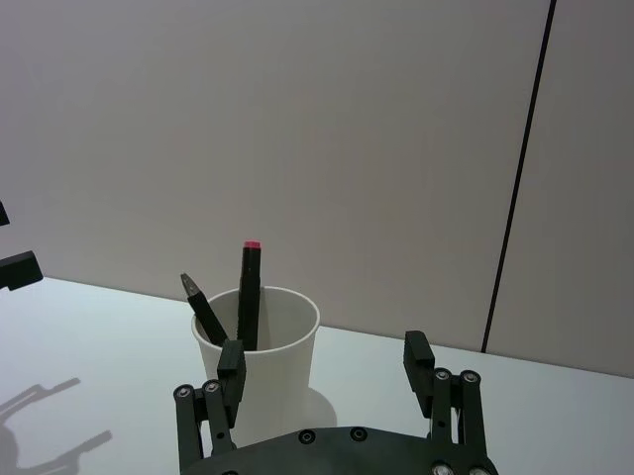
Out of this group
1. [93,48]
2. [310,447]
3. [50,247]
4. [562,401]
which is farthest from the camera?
[50,247]

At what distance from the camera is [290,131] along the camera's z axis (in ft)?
1.275

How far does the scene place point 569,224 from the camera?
0.346 m

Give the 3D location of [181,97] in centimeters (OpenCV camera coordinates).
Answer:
(-13.9, -14.8, 40.8)

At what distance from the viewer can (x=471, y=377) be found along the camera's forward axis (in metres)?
0.140

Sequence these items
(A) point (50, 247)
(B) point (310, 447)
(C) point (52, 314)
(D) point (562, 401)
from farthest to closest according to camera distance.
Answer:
(A) point (50, 247), (C) point (52, 314), (D) point (562, 401), (B) point (310, 447)

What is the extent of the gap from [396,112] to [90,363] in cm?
39.2

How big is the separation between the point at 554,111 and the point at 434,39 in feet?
0.378

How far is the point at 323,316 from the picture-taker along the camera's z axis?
0.459 m

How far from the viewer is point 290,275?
451 millimetres

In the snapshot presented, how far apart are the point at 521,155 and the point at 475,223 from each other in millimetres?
72

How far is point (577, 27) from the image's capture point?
0.293 metres

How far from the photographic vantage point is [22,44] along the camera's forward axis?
1.430 feet

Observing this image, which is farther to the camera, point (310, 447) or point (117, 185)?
point (117, 185)

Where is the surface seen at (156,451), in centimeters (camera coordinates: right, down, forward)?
(-12.4, 16.7, 30.2)

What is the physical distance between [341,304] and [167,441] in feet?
0.719

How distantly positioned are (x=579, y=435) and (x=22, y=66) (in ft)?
2.208

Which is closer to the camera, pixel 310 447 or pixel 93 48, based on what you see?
pixel 310 447

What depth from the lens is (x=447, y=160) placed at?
0.356m

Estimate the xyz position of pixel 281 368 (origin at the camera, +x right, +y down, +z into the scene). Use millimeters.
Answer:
(-20, 83, 246)

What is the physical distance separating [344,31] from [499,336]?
33.8 centimetres

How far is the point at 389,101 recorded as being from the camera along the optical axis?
0.352 meters

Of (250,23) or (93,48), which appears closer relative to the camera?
(250,23)
